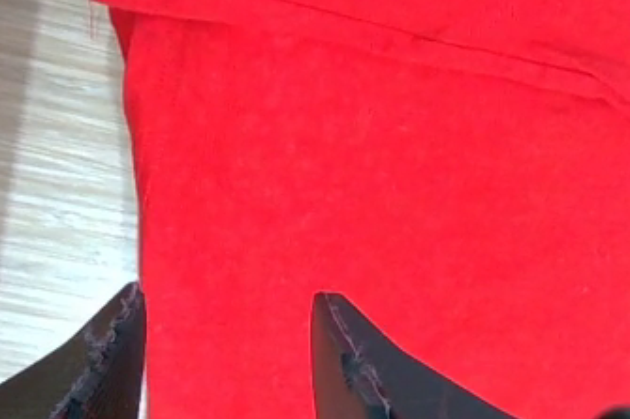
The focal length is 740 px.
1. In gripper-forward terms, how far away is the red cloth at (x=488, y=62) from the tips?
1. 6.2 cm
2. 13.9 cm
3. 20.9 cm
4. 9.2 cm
2
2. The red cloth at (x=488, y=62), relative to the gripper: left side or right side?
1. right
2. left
1
